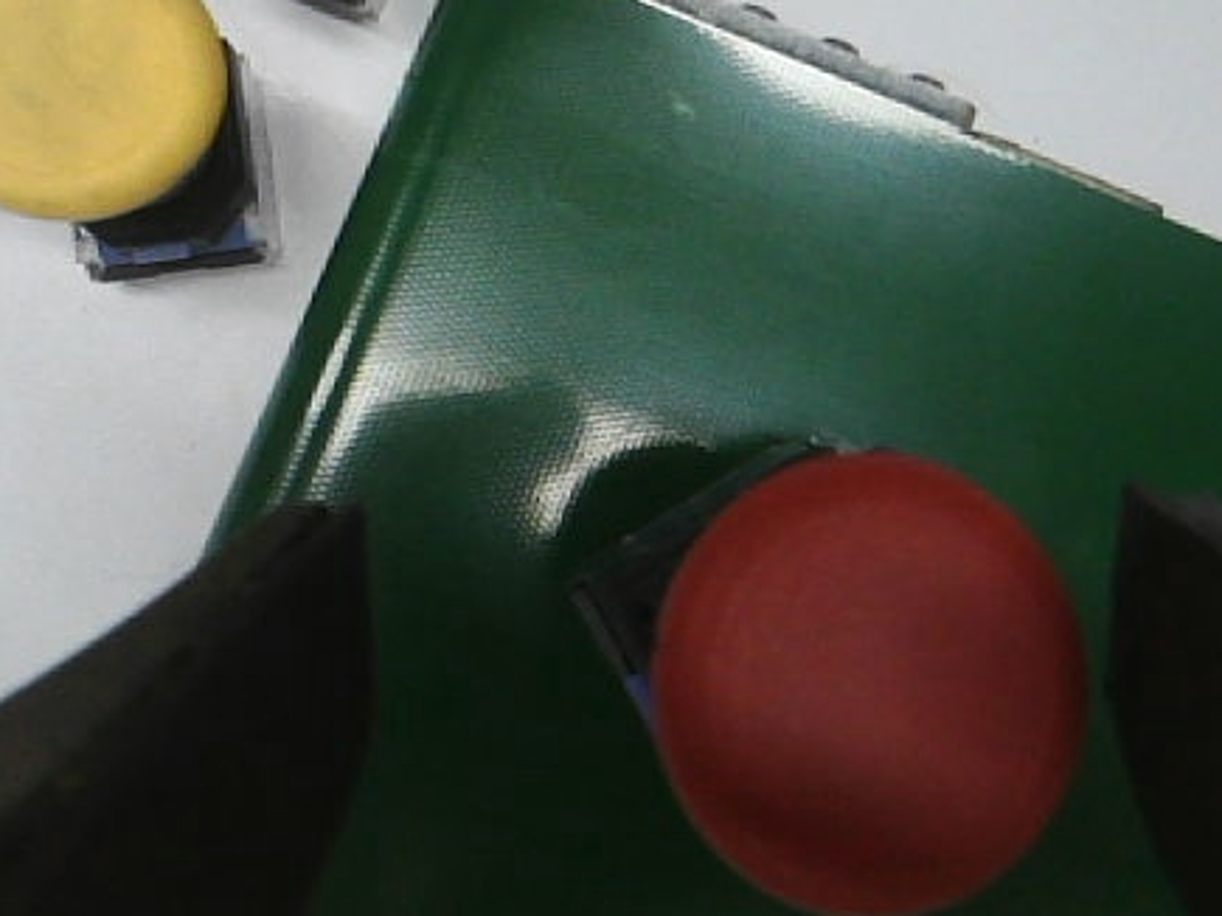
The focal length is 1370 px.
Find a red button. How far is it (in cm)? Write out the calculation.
Location: (866, 667)
Opposite edges: (653, 685), (1082, 685)
Size in the image = 1082 - 653 = 429 px
True size: about 3.6 cm
Depth = focal length * true size / size in the image = 1370 * 3.6 / 429 = 11.5 cm
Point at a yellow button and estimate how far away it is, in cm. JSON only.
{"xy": [68, 63], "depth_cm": 17.9}
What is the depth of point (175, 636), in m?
0.090
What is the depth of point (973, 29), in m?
0.282
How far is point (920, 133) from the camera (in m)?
0.202
